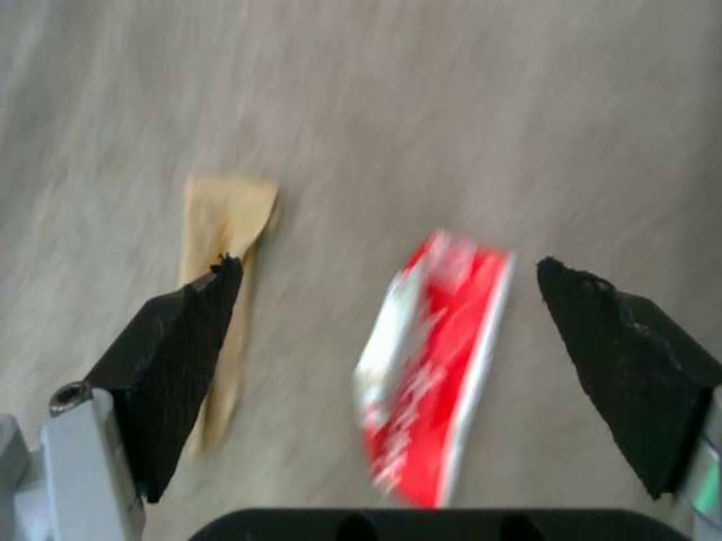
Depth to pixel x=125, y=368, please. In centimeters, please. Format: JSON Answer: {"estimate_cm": 7.4}
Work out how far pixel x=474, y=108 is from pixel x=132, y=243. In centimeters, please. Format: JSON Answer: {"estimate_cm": 36.9}
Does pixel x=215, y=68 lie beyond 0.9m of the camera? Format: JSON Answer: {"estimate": false}
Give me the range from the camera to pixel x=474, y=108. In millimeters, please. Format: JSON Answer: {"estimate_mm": 326}
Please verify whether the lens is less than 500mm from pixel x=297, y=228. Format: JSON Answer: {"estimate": true}
